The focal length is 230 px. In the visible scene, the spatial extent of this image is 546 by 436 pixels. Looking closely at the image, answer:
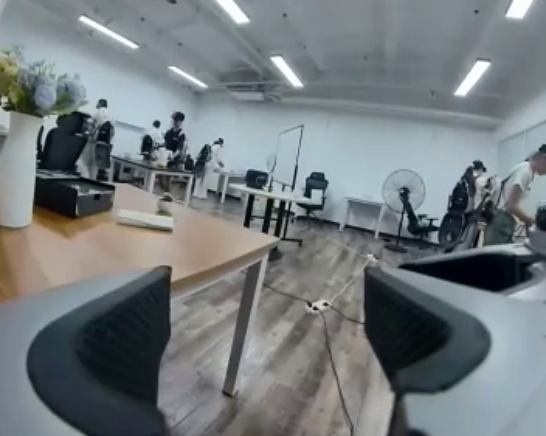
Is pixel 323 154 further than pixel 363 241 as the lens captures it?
Yes

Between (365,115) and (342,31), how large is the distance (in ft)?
6.89

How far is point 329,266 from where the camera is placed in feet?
9.35

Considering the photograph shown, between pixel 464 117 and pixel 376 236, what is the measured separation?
3288 millimetres

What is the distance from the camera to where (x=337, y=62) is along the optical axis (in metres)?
4.37

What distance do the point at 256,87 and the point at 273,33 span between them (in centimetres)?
173.6

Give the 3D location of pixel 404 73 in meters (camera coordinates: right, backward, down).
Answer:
(3.044, -4.213, -3.114)

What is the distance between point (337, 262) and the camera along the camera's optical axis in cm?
299.2

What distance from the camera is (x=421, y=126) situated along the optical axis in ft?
14.71

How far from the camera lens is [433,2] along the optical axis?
6.702ft

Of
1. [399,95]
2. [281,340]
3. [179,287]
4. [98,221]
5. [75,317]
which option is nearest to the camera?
[75,317]

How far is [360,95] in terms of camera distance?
469.8cm

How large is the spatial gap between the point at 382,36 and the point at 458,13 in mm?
1419

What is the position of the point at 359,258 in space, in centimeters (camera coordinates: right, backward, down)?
(120.7, -329.7, 60.1)

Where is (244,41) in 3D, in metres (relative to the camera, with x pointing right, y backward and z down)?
(-0.563, -3.619, -3.348)

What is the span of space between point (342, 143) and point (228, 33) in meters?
3.45

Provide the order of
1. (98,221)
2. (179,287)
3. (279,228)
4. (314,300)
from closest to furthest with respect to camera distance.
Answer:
(179,287) < (98,221) < (314,300) < (279,228)

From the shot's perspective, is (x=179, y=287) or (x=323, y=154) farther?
(x=323, y=154)

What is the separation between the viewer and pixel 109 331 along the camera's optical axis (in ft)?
0.18

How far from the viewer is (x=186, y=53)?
448.5 centimetres

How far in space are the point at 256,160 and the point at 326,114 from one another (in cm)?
209.3

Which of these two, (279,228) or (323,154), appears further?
(323,154)

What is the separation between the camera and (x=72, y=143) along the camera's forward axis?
136.8 cm
